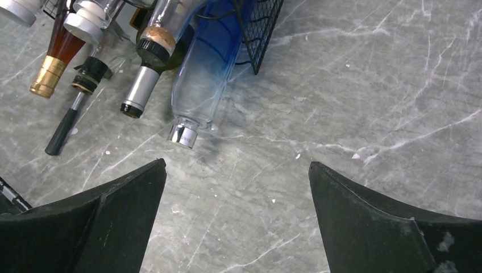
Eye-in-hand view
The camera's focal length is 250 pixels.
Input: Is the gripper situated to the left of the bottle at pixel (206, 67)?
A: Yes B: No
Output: B
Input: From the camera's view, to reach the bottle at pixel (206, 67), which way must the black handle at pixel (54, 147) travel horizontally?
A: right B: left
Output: A
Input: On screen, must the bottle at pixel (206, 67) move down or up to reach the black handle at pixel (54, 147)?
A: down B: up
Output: A
